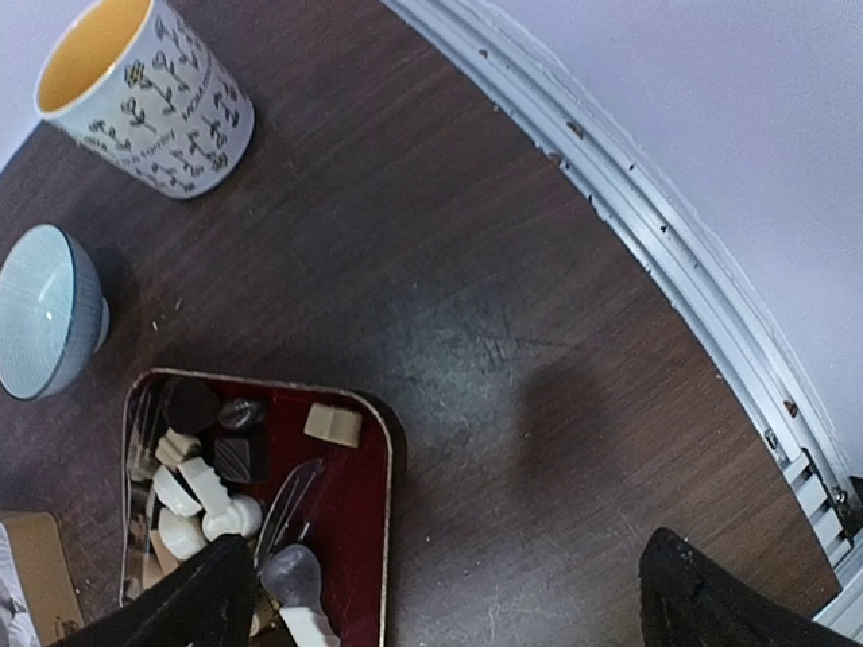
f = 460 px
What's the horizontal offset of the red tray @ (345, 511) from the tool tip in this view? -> 0.048 meters left
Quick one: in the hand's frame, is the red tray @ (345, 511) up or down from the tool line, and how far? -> 0.087 meters down
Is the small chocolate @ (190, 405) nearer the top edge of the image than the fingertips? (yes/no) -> yes
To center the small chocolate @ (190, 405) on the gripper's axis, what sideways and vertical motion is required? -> 0.133 meters left, 0.041 meters down
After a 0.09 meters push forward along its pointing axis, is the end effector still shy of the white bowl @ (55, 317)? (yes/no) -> yes
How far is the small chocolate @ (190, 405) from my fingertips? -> approximately 0.183 meters
